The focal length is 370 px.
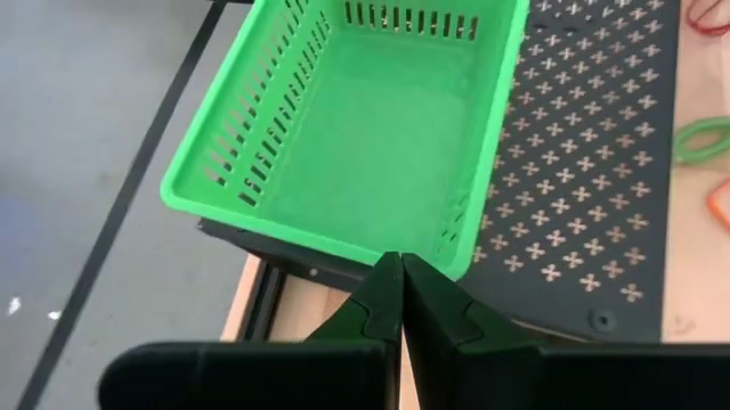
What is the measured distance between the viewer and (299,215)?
185 millimetres

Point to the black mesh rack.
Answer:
[572, 171]

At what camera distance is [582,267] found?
0.523 ft

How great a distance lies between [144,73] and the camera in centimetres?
156.3

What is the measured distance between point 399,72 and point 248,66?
0.085 m

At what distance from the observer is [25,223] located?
54.94 inches

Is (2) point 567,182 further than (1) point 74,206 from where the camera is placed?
No

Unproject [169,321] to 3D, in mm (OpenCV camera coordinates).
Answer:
(-646, 369, 1192)

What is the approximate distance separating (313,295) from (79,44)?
2.049m

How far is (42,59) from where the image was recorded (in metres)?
1.680

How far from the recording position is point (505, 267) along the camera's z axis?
16.4 cm

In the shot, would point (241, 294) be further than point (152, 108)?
No

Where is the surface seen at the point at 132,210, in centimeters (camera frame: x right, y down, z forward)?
(-86.5, 0.7, 134.7)

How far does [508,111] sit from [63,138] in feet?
6.199

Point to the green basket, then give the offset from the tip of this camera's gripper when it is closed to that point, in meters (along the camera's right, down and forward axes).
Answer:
(376, 136), offset (-0.005, -0.057, 0.085)

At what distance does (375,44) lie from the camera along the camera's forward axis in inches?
8.51

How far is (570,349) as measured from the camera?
35mm

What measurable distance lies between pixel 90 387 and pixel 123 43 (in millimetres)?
1413

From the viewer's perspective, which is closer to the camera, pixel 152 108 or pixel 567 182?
pixel 567 182
